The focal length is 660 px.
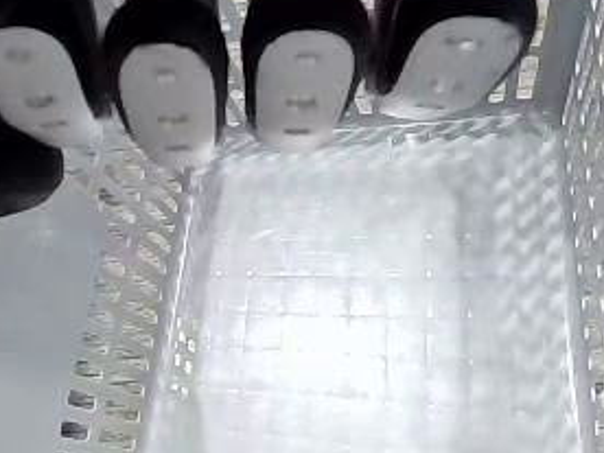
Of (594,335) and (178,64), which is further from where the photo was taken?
(594,335)

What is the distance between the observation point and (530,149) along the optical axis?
0.372 meters

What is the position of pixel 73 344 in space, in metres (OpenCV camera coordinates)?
(-0.106, 0.055, 0.298)

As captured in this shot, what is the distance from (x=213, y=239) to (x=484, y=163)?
0.156m

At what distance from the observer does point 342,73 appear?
88 millimetres

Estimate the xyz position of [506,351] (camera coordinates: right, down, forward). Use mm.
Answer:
(94, 58, 344)

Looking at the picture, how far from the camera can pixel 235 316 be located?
14.79 inches

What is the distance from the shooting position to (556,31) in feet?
1.008

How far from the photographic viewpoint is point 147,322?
36.2 cm

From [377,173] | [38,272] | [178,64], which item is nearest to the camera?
[178,64]

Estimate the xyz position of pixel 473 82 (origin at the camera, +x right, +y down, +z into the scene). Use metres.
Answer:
(0.023, -0.020, 0.096)

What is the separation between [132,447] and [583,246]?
0.790 feet

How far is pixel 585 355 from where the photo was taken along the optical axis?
1.090 feet

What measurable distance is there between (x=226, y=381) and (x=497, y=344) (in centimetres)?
13.6

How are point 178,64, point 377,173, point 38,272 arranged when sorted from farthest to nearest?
point 377,173 > point 38,272 > point 178,64

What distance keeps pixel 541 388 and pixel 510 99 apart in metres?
0.149

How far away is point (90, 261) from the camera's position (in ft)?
1.012

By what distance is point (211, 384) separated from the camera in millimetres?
363

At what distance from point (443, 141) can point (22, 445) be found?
0.875ft

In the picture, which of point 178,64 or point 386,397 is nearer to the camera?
point 178,64

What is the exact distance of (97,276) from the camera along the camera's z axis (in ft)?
1.035

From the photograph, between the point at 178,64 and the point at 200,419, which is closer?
the point at 178,64

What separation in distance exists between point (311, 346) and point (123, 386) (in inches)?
3.95
